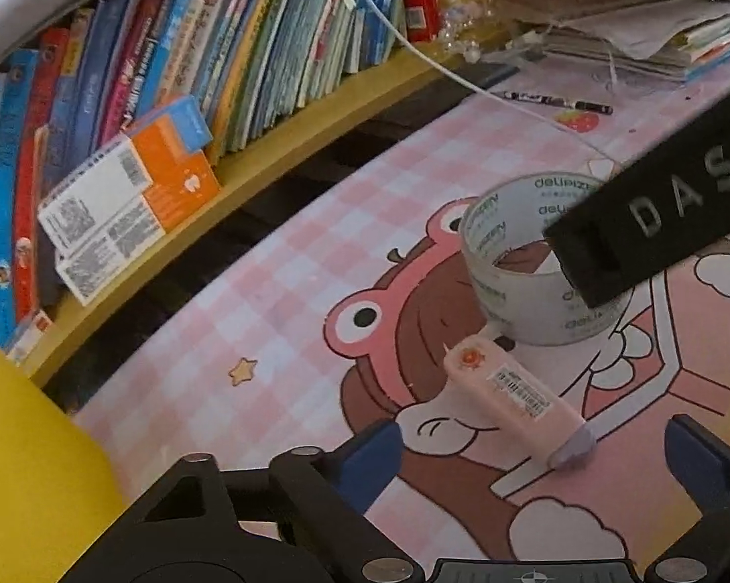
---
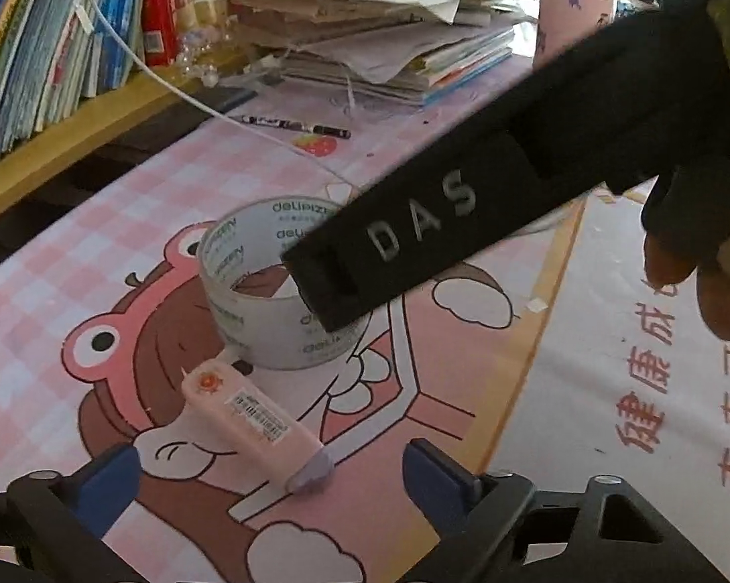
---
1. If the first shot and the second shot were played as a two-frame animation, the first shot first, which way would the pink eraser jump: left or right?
Left.
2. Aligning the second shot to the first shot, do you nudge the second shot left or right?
Right.
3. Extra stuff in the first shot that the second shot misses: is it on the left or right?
Left.
